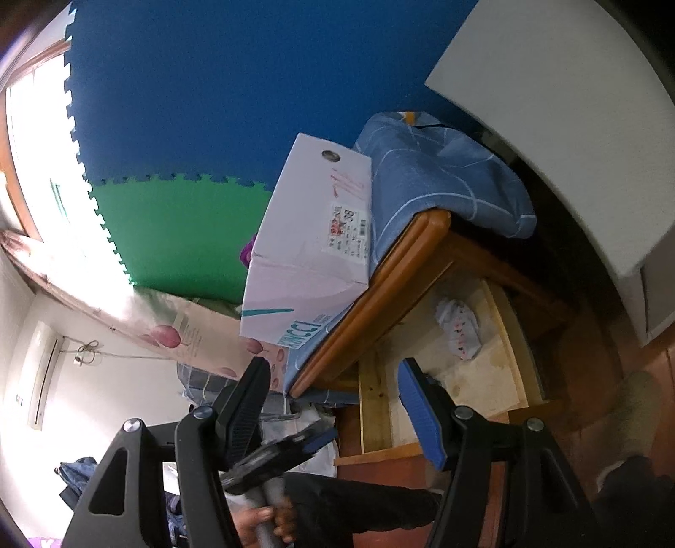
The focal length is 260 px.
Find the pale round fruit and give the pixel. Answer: I can't answer that: there isn't a pale round fruit in the photo.
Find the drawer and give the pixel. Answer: (371, 404)
